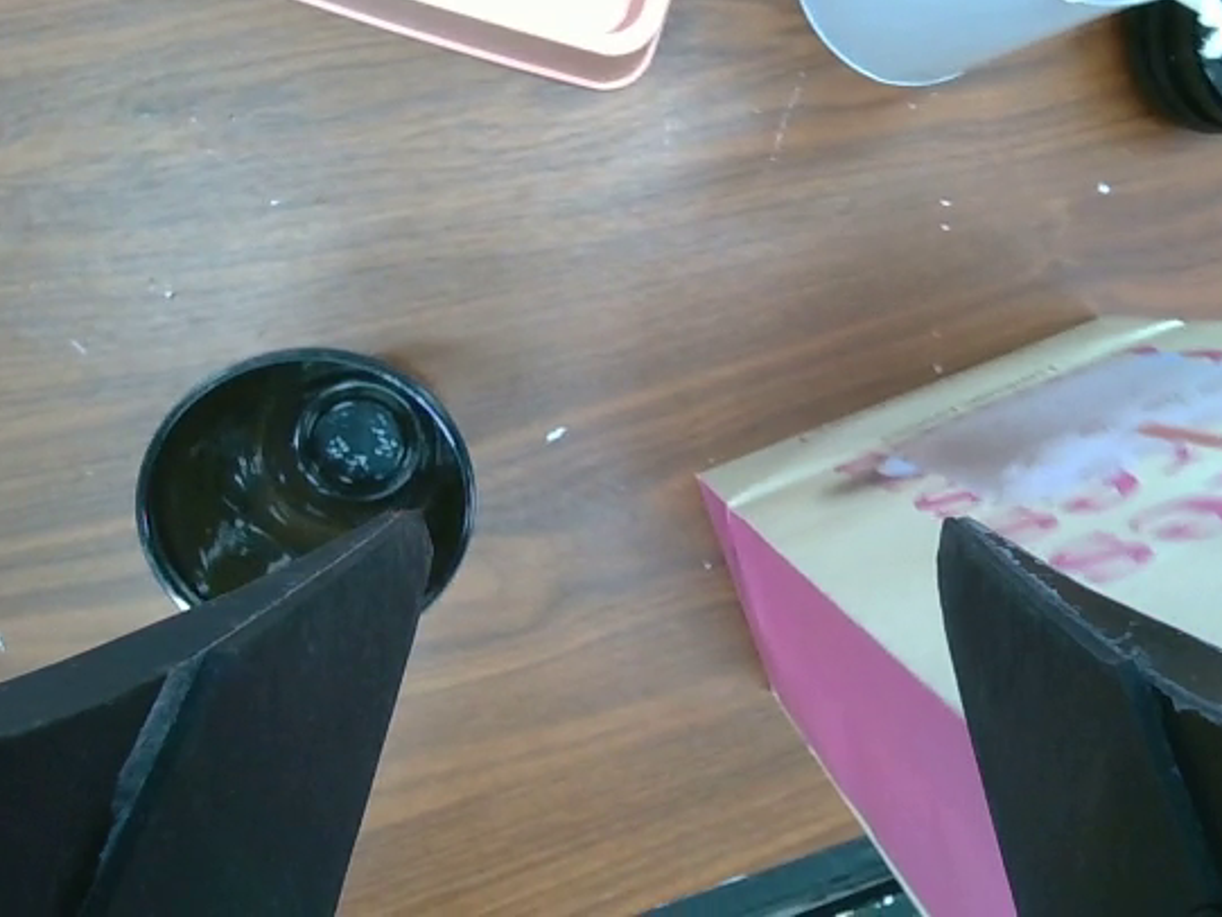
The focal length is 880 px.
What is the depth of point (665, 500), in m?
0.378
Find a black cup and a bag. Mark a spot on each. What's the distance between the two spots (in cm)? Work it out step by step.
Black cup: at (297, 466), depth ≈ 32.3 cm
Bag: at (1076, 511), depth ≈ 21.8 cm
Offset in the image plane ≈ 24.6 cm
Depth offset = 32.3 - 21.8 = 10.5 cm
Distance = √(offset in the image plane² + depth offset²) = √(24.6² + 10.5²) = 26.7 cm
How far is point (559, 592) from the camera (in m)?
0.371
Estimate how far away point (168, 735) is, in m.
0.078
